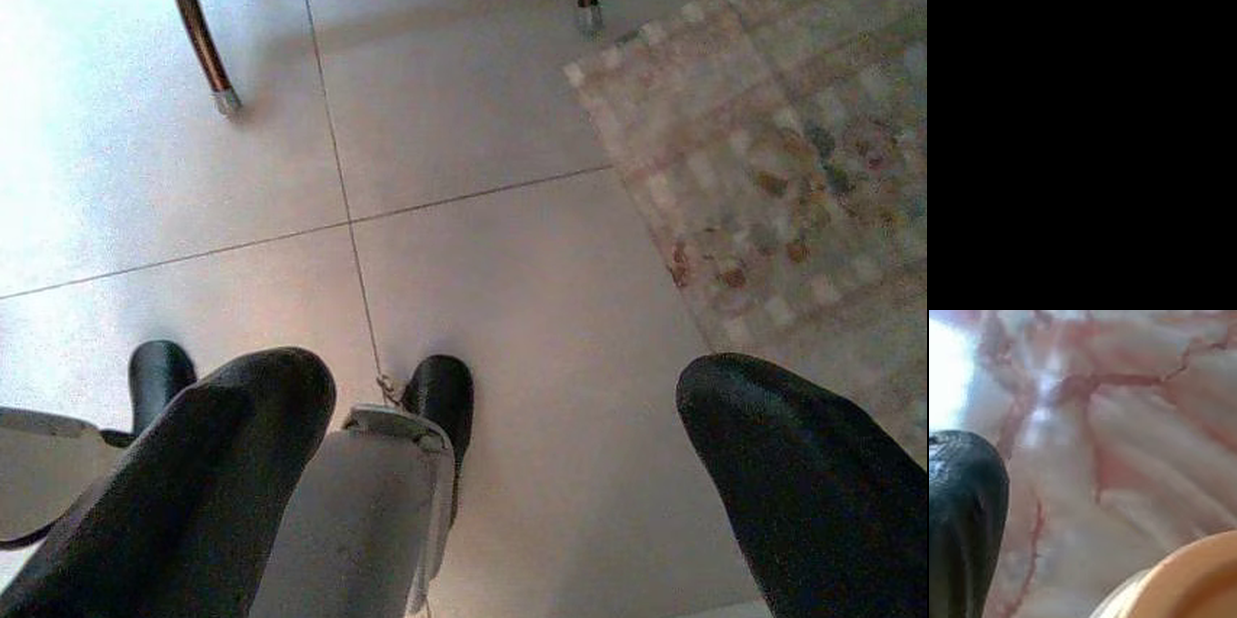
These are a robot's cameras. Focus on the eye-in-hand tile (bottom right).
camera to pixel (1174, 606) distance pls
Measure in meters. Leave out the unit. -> 0.149
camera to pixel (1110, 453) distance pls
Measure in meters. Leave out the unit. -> 0.267
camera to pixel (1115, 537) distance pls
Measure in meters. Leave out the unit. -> 0.230
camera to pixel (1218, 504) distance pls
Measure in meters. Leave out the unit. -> 0.263
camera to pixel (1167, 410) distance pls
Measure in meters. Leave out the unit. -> 0.307
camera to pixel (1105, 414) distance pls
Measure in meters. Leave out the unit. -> 0.287
